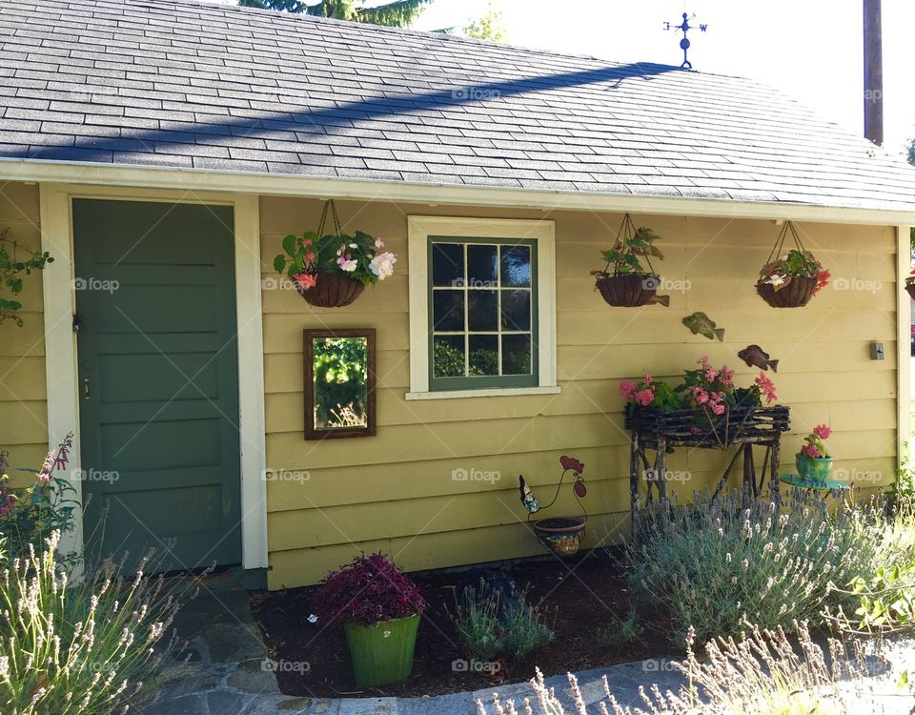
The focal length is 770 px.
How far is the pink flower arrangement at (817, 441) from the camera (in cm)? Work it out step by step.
Edges: (819, 424), (819, 458)
Physical size ≈ 25.1 cm
Size in pixels = 458 - 424 = 34 px
Distance from the camera = focal length × physical size / size in pixels = 770 × 25.1 / 34 = 568.4 cm
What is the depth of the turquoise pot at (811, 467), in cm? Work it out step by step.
Edges: (795, 463), (832, 463)
Physical size ≈ 26.3 cm
Size in pixels = 832 - 795 = 37 px
Distance from the camera = focal length × physical size / size in pixels = 770 × 26.3 / 37 = 547.3 cm
